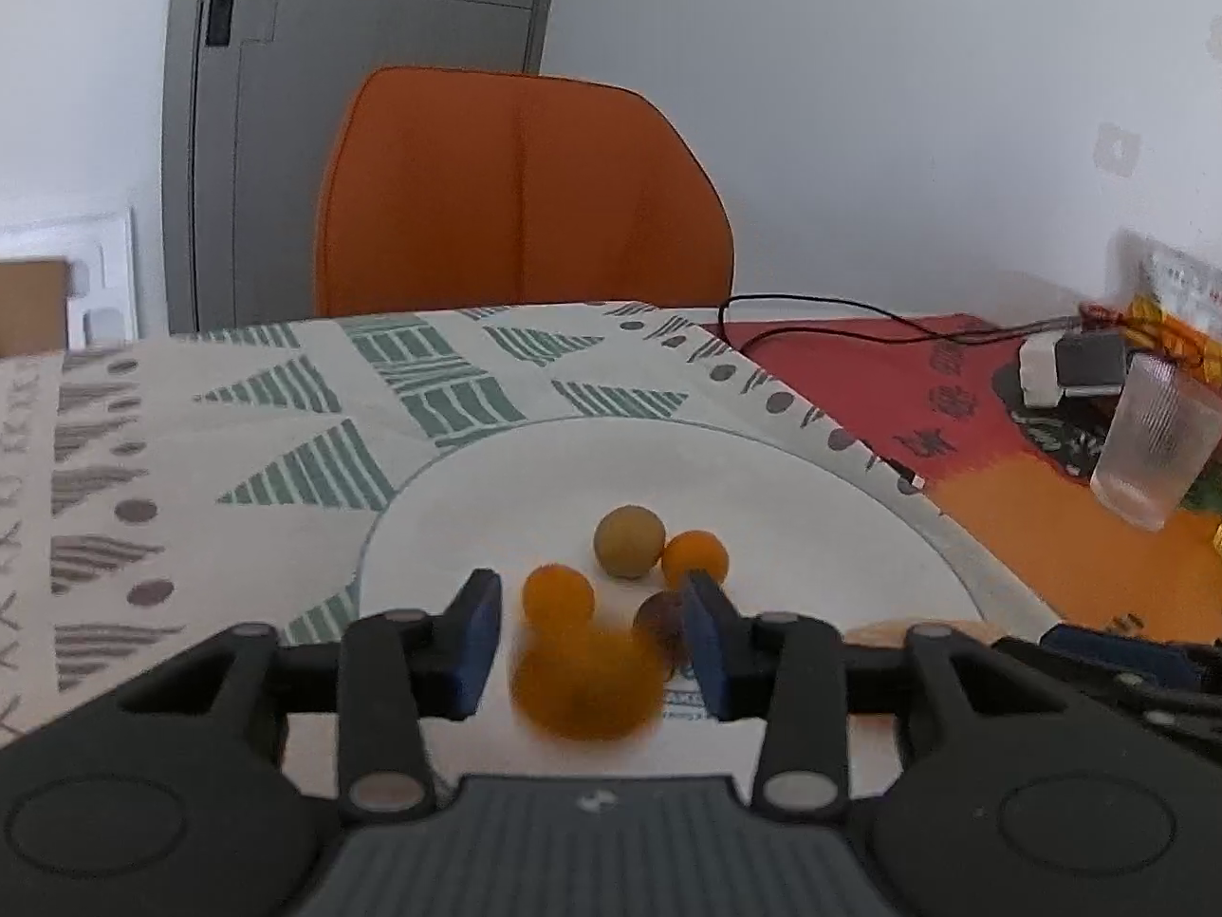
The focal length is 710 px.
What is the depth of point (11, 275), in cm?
107.3
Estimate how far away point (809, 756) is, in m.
0.065
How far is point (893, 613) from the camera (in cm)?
23.2
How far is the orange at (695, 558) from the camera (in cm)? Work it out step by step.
Actual size: about 2.4 cm
Edge pixels: (660, 562), (727, 555)
Apparent size = sqrt((727 - 660)^2 + (562 - 555)^2) = 67 px
Distance from the camera = focal length * actual size / apparent size = 710 * 2.4 / 67 = 25.4 cm
